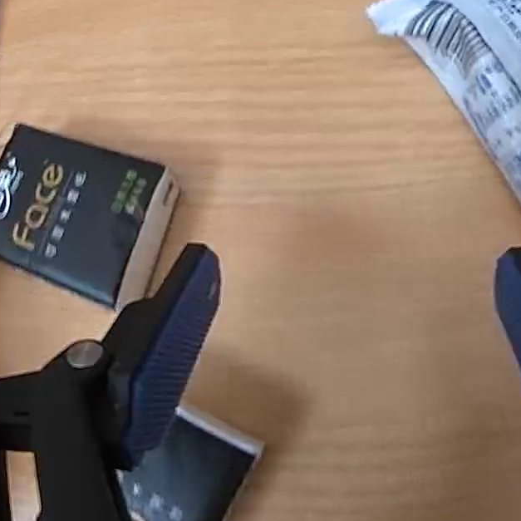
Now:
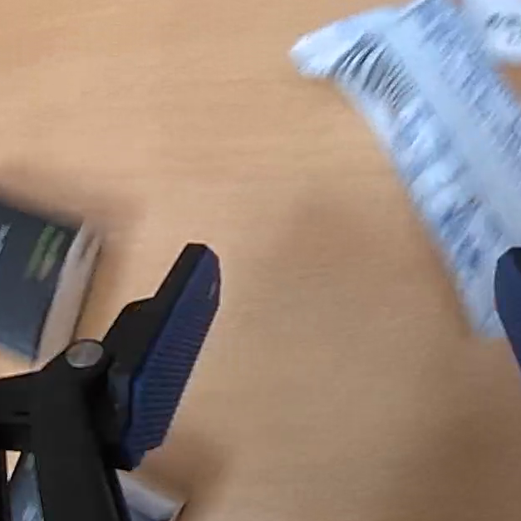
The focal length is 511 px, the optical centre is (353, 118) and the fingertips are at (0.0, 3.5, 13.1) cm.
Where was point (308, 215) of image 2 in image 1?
[383, 162]
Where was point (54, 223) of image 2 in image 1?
[137, 167]
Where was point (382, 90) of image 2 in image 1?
[453, 48]
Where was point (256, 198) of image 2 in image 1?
[332, 147]
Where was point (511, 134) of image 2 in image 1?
out of view
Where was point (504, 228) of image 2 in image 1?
out of view
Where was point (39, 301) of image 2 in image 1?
[119, 249]
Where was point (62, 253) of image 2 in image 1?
[145, 199]
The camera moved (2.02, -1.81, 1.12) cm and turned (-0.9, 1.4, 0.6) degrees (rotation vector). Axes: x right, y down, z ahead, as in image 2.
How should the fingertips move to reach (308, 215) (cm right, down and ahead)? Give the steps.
Match in image 1: (383, 162)
Lens distortion: small
Without the rotation = (383, 162) rotated by (0.9, -1.4, -0.6) degrees = (371, 154)
Parallax in x = 371 − 308 = 63 px
Pixels from centre = 371 − 353 = 18 px
Depth = (focal length × move right − pixels from centre × move ahead) ÷ parallax = (511 × 2.02 − 18 × 1.12) ÷ 63 = (1032.22 − 20.16) ÷ 63 = 1012.06 ÷ 63 = 16.1 cm
Right of the camera = (x − centre x) × depth ÷ focal length = (308 − 353) × 16.1 ÷ 511 = -1.4 cm
Down from the camera = (y − centre y) × depth ÷ focal length = (215 − 118) × 16.1 ÷ 511 = 3.1 cm
Offset = (right, down, depth) − fingertips = (-1.4, 3.1, 16.1) − (0.0, 3.5, 13.1) = (-1.4, -0.4, 3.0) cm
Is that point where the fingertips would close? no
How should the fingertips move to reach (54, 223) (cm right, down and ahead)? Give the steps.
Match in image 1: (137, 167)
Lens distortion: too large to triangulate
Estimated depth ≈ 13.1 cm
Right of the camera ≈ -8.9 cm
Down from the camera ≈ 3.1 cm
Offset = (right, down, depth) − fingertips = (-8.9, 3.1, 13.1) − (0.0, 3.5, 13.1) = (-8.9, -0.4, 0.0) cm
Is that point where the fingertips would close? no
